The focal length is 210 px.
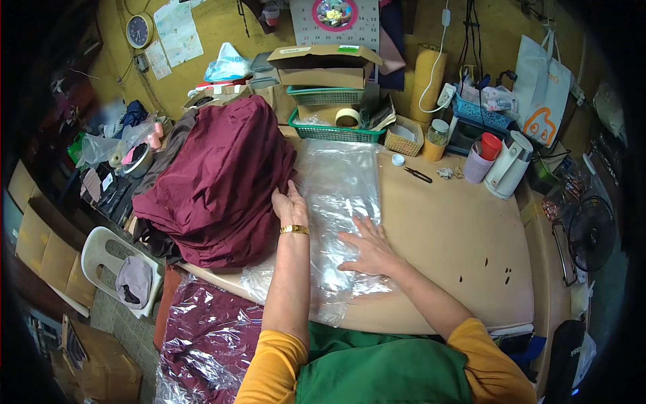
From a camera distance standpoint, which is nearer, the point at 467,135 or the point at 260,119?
the point at 260,119

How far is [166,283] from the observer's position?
56.1 centimetres

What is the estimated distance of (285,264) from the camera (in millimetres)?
353

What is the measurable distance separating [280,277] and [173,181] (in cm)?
31.6

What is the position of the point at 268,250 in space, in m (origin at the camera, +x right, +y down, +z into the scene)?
(-0.122, 0.108, 0.474)

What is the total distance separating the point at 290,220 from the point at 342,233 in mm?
159

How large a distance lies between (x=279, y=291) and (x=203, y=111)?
502 mm

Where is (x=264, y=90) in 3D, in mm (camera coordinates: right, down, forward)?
(-199, -408, 636)

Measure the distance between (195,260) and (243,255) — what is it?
13.1 cm

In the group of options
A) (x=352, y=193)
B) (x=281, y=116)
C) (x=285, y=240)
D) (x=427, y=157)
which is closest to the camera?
(x=285, y=240)

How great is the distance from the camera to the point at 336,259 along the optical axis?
0.476 metres

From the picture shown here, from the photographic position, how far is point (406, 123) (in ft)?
2.203

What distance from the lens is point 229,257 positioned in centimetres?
40.3

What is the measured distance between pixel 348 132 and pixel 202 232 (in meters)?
0.532

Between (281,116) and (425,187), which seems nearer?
(425,187)

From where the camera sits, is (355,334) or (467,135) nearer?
(355,334)

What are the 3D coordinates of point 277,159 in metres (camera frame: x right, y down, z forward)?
(-0.103, -0.109, 0.479)

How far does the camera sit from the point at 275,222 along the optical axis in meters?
0.457

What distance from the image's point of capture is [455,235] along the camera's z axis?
1.524 feet

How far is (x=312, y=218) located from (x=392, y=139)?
0.367 m

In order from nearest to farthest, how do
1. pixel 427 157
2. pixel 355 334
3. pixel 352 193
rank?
pixel 355 334 < pixel 352 193 < pixel 427 157

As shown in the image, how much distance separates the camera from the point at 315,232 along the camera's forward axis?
1.685 feet

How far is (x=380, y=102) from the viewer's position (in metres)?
0.699
